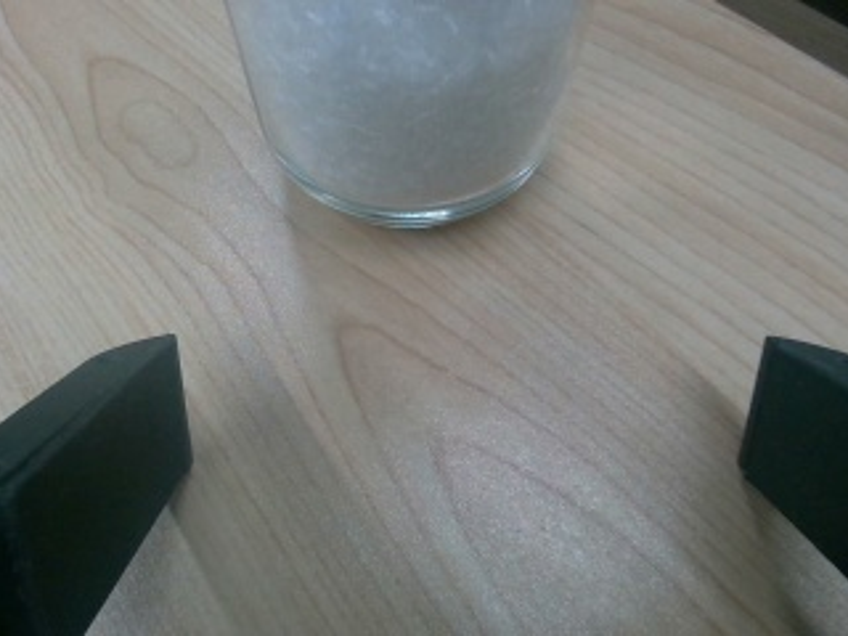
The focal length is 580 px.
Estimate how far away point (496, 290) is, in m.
0.101
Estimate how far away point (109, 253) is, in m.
0.105
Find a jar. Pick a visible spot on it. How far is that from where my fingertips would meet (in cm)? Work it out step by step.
Where the fingertips would meet: at (457, 362), depth ≈ 11.2 cm
Jar: at (406, 88), depth ≈ 7.2 cm
Ahead = object depth - fingertip depth = 7.2 - 11.2 = -4.0 cm
Right of the fingertips ≈ -1.0 cm
Down from the fingertips ≈ -3.7 cm
Total distance = √(ahead² + right² + down²) = √((-4.0)² + (-1.0)² + (-3.7)²) = 5.5 cm
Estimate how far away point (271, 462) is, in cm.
8.8
